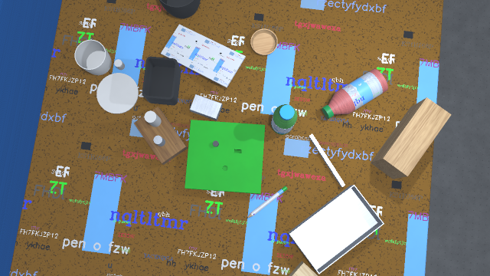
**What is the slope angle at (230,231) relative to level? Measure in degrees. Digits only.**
0

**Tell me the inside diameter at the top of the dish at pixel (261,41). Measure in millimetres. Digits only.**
61

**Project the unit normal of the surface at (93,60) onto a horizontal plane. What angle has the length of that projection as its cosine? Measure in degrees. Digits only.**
90

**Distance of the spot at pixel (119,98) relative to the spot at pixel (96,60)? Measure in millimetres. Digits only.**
113

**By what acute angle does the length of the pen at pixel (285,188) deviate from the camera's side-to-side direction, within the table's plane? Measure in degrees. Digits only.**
38

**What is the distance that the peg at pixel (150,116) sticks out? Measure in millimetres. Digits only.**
57

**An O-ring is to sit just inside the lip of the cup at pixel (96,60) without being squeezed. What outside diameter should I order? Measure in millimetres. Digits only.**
68

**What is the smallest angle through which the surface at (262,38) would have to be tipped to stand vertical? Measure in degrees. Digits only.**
90

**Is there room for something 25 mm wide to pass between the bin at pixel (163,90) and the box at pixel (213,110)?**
yes

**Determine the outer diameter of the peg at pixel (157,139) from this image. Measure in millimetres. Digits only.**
19

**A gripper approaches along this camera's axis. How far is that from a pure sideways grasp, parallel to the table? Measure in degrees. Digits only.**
82

